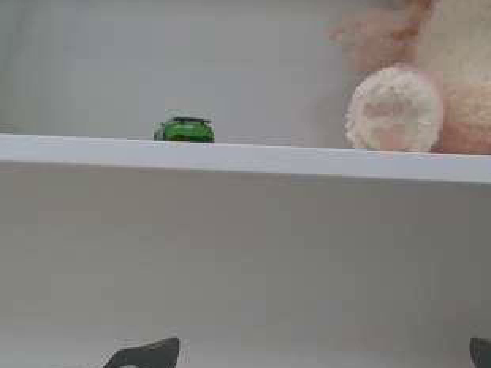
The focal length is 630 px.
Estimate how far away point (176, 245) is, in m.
0.660
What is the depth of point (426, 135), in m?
0.447
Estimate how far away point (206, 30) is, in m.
0.648
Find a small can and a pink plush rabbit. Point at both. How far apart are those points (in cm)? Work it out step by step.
Small can: pixel (181, 127), depth ≈ 47.6 cm
Pink plush rabbit: pixel (483, 67), depth ≈ 49.7 cm
Difference across the image ≈ 24.2 cm
Depth difference = 49.7 − 47.6 = 2.1 cm
Total distance = √(difference across the image² + depth difference²) = √(24.2² + 2.1²) = 24.3 cm
